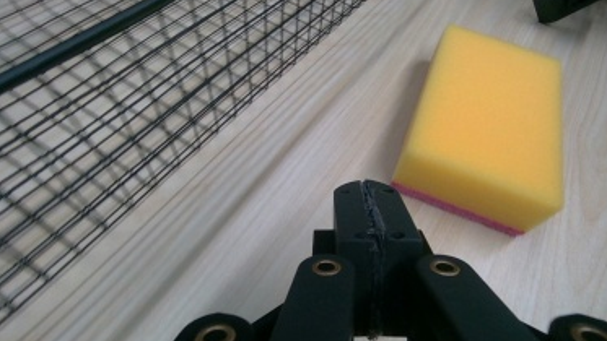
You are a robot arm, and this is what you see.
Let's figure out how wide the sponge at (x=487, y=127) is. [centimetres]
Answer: Roughly 7.2 centimetres.
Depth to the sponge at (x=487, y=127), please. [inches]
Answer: Roughly 6.6 inches.
